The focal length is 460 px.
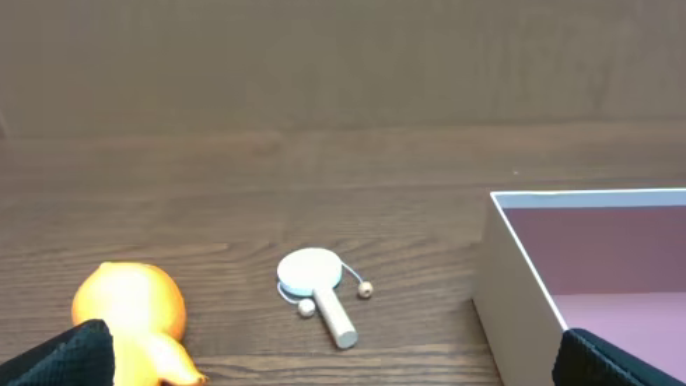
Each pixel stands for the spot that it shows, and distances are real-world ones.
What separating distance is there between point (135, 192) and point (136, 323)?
0.258m

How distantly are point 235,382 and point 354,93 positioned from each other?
1.336 feet

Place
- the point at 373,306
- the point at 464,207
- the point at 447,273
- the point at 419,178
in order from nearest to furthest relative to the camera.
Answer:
the point at 373,306
the point at 447,273
the point at 464,207
the point at 419,178

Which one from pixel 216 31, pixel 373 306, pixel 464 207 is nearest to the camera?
pixel 373 306

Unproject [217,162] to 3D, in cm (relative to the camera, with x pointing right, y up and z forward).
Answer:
(-14.6, 3.5, 53.0)

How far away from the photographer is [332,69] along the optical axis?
1.885 ft

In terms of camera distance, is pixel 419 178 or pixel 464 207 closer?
pixel 464 207

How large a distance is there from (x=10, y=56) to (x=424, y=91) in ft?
1.711

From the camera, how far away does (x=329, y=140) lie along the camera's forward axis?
0.580 meters

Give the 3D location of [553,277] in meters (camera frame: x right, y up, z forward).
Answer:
(0.151, -0.061, 0.327)

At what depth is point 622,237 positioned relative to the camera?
1.010 ft

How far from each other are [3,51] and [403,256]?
545mm

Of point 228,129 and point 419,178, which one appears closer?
point 419,178

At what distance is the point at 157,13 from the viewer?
0.529 m

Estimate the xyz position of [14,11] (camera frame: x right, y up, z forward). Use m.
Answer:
(-0.385, 0.213, 0.521)

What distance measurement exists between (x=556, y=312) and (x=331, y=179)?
0.313 meters

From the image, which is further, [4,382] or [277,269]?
[277,269]

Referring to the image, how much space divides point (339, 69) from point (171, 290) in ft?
1.232

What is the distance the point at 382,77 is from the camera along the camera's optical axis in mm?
583

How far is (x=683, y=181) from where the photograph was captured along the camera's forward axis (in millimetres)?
482

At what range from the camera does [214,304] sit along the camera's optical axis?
13.28 inches

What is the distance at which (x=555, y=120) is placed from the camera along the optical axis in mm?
623

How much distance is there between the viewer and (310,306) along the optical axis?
0.323 m
